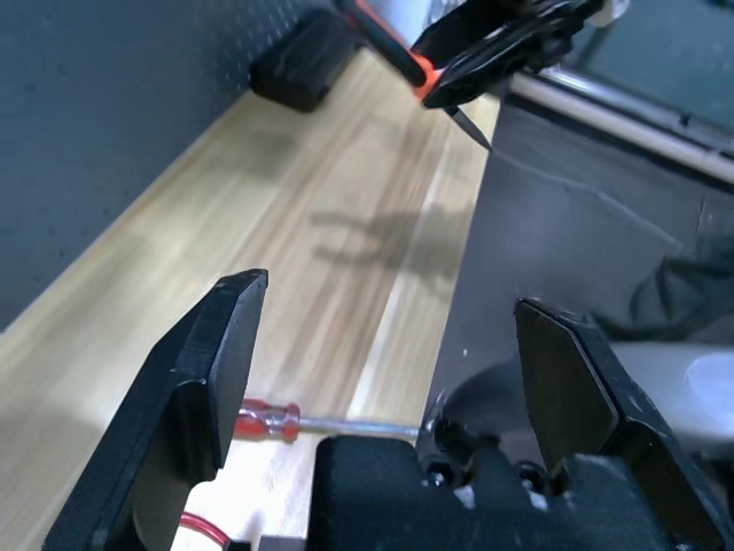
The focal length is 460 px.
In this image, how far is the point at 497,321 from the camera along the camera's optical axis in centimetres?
120.0

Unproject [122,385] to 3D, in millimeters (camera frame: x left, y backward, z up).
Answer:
(166, -314, -74)

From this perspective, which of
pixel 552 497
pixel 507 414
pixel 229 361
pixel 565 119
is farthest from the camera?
pixel 565 119

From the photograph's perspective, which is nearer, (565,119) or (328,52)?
(328,52)

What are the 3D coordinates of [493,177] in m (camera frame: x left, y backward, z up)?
(-0.459, -1.575, 0.353)

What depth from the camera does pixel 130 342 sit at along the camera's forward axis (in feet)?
1.092

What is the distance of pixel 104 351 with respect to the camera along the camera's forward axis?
325mm

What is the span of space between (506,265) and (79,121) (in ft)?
3.936

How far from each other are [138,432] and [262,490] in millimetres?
245

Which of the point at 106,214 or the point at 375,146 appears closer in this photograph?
the point at 106,214

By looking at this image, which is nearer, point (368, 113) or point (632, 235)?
point (368, 113)

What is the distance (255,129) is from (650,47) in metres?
1.888

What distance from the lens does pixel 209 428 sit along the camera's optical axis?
86 mm

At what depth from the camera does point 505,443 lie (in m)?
0.563

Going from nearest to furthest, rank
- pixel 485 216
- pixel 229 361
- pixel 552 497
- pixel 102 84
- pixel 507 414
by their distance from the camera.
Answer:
pixel 552 497, pixel 229 361, pixel 102 84, pixel 507 414, pixel 485 216

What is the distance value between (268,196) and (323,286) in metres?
0.118

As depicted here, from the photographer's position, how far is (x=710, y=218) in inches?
65.94

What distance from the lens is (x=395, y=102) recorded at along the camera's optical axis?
61.1cm

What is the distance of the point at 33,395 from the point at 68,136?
17.2 centimetres

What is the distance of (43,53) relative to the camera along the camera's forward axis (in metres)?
0.252

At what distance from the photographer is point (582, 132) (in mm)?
1860

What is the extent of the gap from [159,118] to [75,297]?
0.160m

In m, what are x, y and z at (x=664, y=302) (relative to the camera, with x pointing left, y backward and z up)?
(-0.666, -0.983, -0.052)
